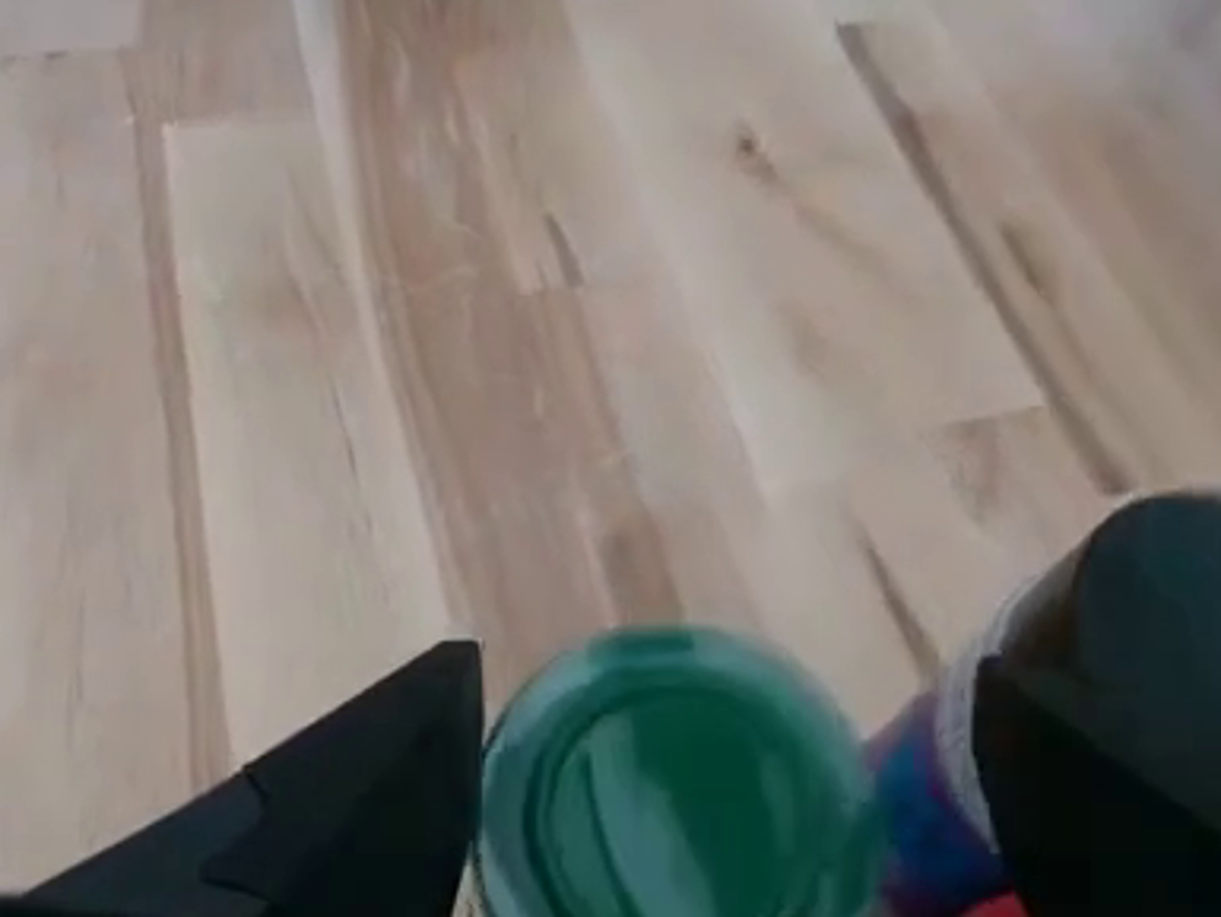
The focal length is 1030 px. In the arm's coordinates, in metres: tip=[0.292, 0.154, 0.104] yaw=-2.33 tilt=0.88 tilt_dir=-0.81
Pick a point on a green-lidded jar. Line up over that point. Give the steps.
Green-lidded jar: at (683, 798)
Going straight down, the gripper lands at: (724, 718)
Gap right in the image ≈ -0.005 m
Gap up in the image ≈ -0.010 m
Image right, in the arm's axes = (cos(yaw), sin(yaw)) = (cos(-2.33), sin(-2.33)) = (-0.688, -0.725)
Image up, in the arm's axes = (-sin(yaw), cos(yaw)) = (0.725, -0.688)
Move = gap right · image right + gap up · image up = -0.005 · (-0.688, -0.725) + (-0.010) · (0.725, -0.688) = (-0.004, 0.011) m
Target = tip + move = (0.292, 0.154) + (-0.004, 0.011) = (0.288, 0.165) m
Length of the move = √((-0.004)² + 0.011²) = 0.012 m
Already lined up (within 0.02 m)? 0.012 < 0.02, so yes
